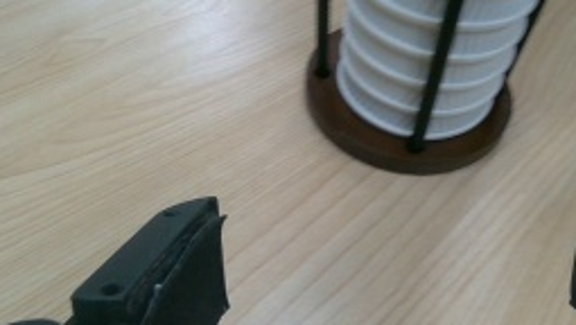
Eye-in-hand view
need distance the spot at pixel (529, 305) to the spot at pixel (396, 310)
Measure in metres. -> around 0.05 m
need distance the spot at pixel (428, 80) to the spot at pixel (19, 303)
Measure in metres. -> around 0.17 m
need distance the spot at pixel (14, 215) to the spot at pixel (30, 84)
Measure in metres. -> around 0.08 m
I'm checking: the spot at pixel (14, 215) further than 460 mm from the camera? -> nope
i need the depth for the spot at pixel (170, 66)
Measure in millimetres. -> around 272 mm
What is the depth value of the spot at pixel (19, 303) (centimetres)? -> around 19 cm
